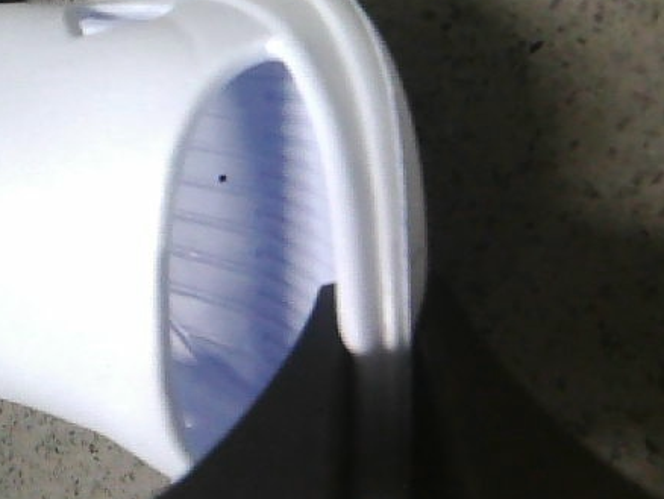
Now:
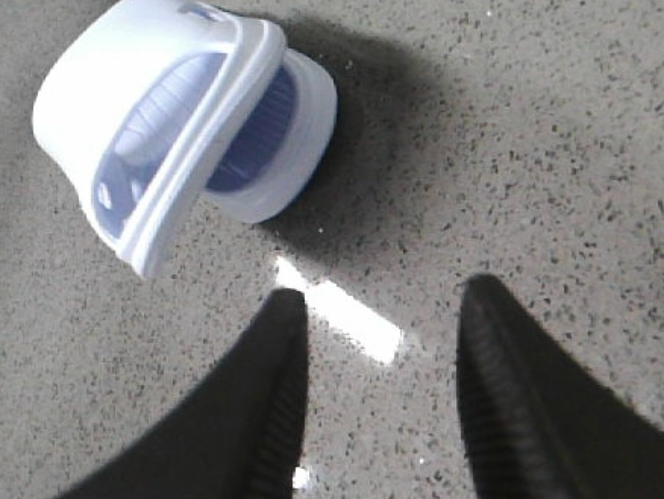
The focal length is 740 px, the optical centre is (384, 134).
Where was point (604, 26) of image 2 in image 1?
out of view
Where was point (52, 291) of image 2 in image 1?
out of view
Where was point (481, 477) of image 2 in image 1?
on the gripper
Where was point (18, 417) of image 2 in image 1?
out of view
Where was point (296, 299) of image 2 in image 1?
on the gripper
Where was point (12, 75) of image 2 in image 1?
out of view
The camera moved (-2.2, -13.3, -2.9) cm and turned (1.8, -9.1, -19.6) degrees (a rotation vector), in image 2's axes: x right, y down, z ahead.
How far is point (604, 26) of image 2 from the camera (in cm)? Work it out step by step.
Match in image 1: out of view, so can't triangulate
Depth by eye: about 26.3 cm
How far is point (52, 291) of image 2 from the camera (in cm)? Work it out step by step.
Match in image 1: out of view, so can't triangulate
Depth by eye: about 47.5 cm
